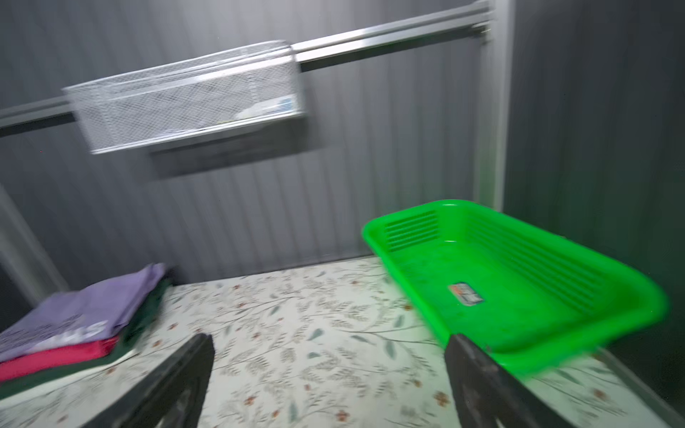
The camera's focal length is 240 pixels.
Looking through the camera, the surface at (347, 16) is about 46 cm away.
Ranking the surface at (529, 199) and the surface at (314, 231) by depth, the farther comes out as the surface at (314, 231).
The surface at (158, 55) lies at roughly 49 cm from the camera.
